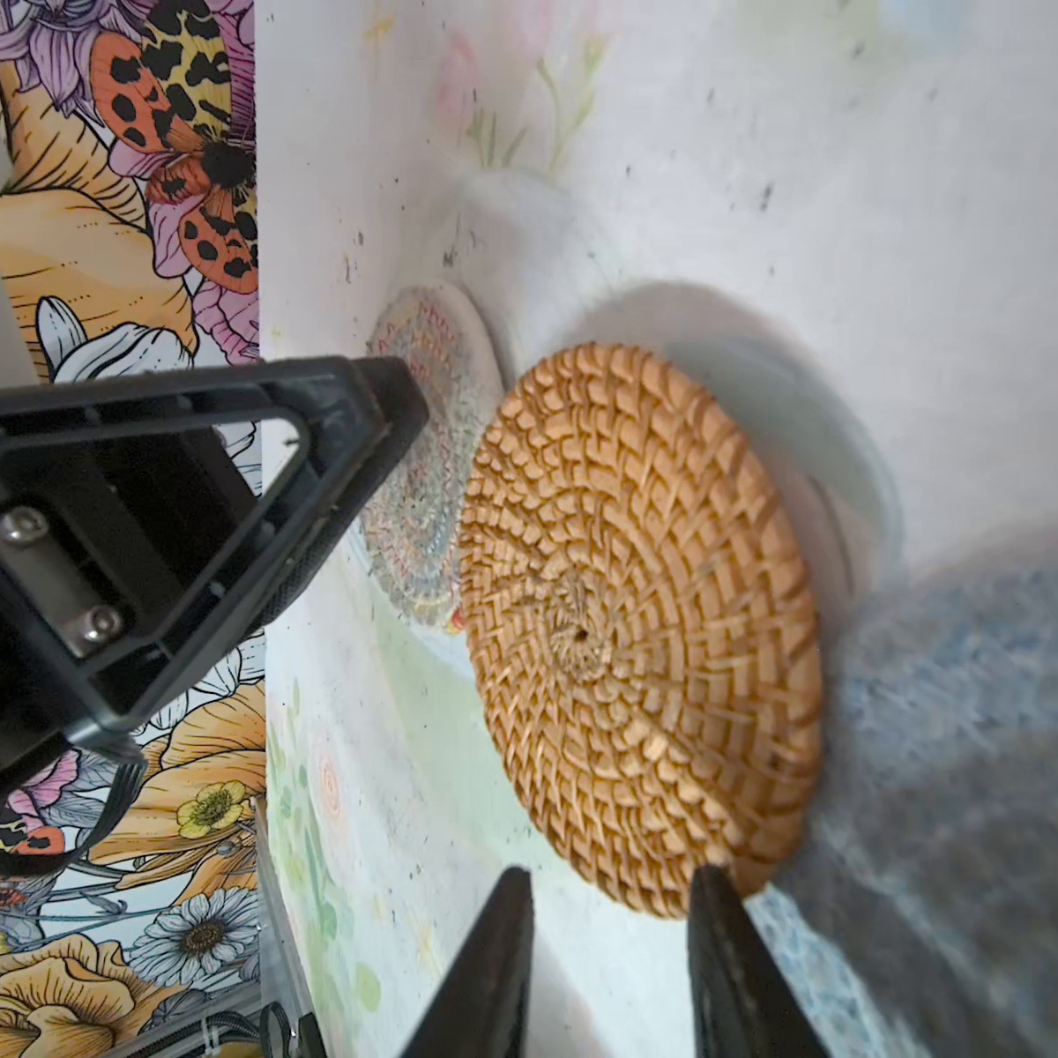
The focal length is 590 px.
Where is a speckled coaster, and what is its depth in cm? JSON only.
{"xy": [428, 332], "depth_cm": 17.9}
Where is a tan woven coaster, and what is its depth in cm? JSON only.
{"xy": [634, 578], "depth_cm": 11.3}
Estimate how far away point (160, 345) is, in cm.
41.4
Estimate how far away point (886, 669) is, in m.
0.08
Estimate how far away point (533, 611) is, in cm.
14.1
